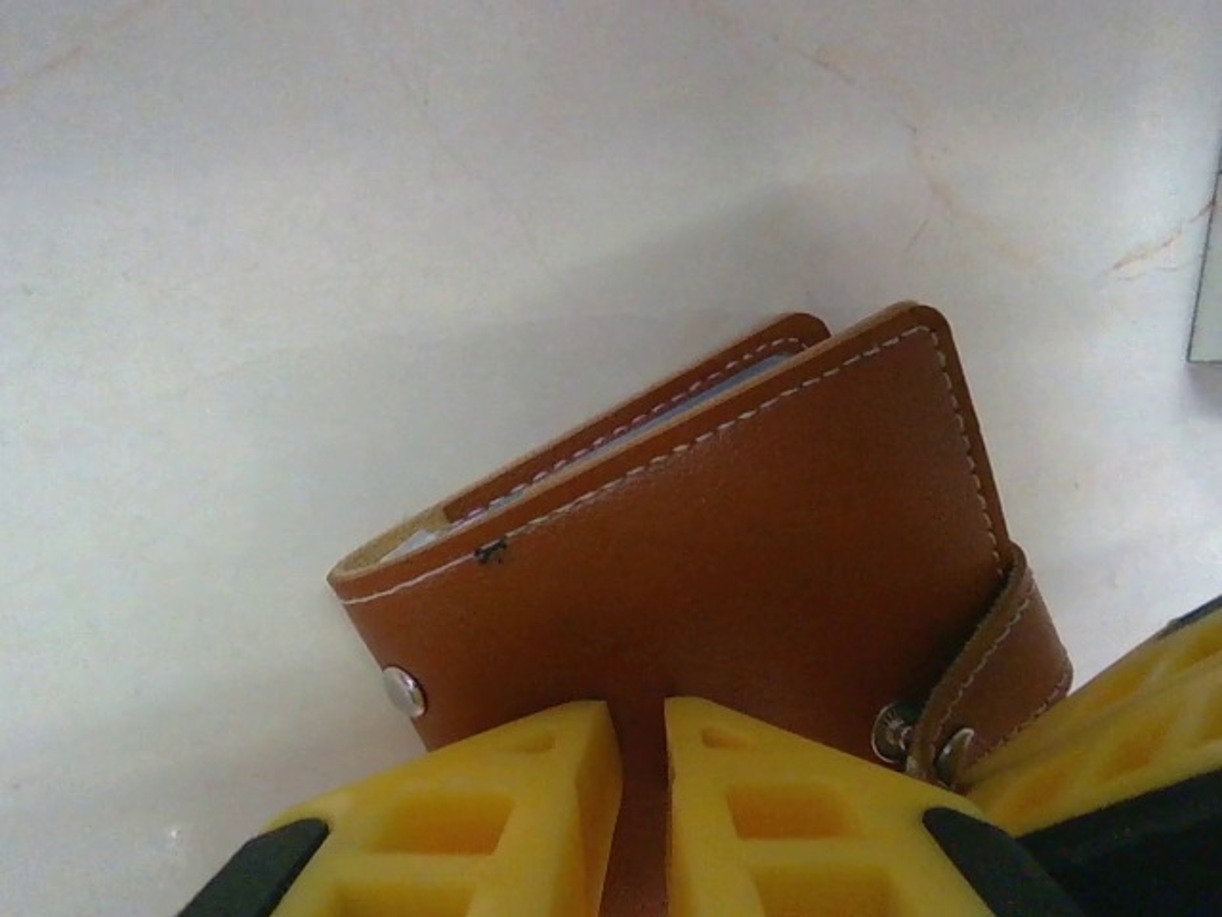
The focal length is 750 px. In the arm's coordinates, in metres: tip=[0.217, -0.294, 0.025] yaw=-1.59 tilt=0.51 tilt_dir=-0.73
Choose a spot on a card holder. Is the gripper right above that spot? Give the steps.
Card holder: at (745, 554)
Where the gripper would land: (624, 737)
Gap right in the image: about 0.015 m
Gap up in the image: about 0.022 m
Image right, in the arm's axes = (cos(yaw), sin(yaw)) = (cos(-1.59), sin(-1.59)) = (-0.019, -1.000)
Image up, in the arm's axes = (-sin(yaw), cos(yaw)) = (1.000, -0.019)
Move = gap right * image right + gap up * image up = 0.015 * (-0.019, -1.000) + 0.022 * (1.000, -0.019) = (0.022, -0.015) m
Target = tip + move = (0.217, -0.294) + (0.022, -0.015) = (0.239, -0.309) m
Distance to move = sqrt(0.022^2 + (-0.015)^2) = 0.027 m
Lined up (within 0.02 m)? 0.027 >= 0.02, so no
